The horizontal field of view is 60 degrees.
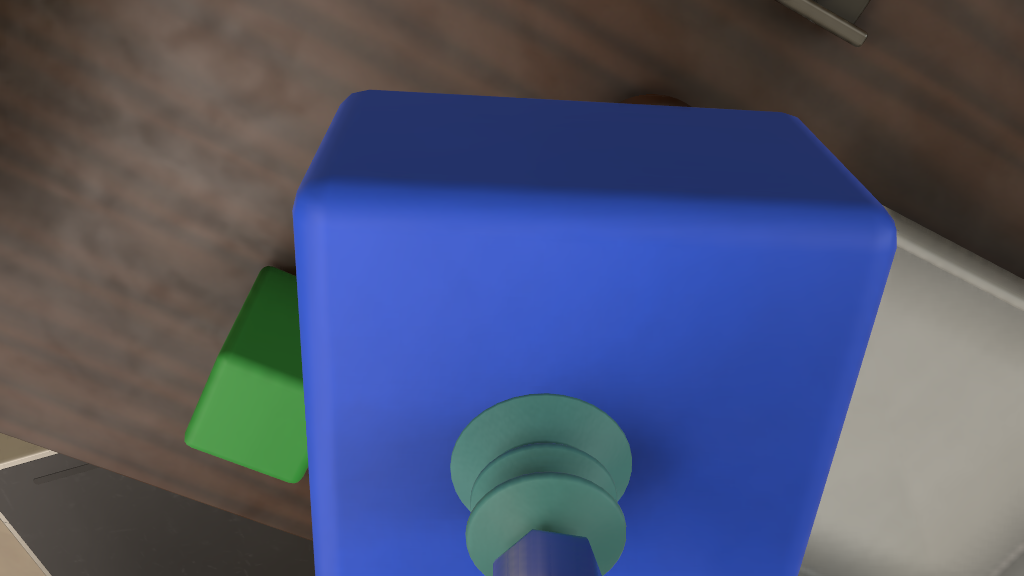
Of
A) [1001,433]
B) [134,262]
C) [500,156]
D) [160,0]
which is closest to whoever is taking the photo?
[500,156]

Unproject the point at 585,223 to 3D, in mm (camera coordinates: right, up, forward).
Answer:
(9, 8, 105)

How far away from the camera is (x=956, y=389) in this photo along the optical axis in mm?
477

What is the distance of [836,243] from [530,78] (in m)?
0.304

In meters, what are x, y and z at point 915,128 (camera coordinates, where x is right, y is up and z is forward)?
(0.187, 0.074, 0.410)

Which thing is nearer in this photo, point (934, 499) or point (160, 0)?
point (160, 0)

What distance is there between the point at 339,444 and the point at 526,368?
2.8 centimetres

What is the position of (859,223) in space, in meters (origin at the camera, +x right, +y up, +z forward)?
(0.042, 0.008, 0.107)

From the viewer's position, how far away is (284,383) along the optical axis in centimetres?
37.1

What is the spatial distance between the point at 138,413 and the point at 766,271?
1.461 feet

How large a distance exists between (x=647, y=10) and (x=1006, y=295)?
0.672 ft

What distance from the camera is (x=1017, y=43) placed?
0.392m

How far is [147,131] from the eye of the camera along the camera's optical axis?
404mm

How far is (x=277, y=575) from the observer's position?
4.080ft

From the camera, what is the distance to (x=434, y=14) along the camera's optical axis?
38.2 centimetres

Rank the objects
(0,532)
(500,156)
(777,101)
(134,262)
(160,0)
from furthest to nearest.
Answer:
(0,532) > (134,262) > (777,101) > (160,0) > (500,156)

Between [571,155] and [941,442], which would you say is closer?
[571,155]

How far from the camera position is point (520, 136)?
122 millimetres

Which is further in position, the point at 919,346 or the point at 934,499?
the point at 934,499

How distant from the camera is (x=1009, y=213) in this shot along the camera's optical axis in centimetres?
43.2

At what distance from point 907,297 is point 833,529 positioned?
15.8 cm

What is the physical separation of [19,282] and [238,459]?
0.512ft

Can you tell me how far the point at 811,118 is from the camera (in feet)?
1.335
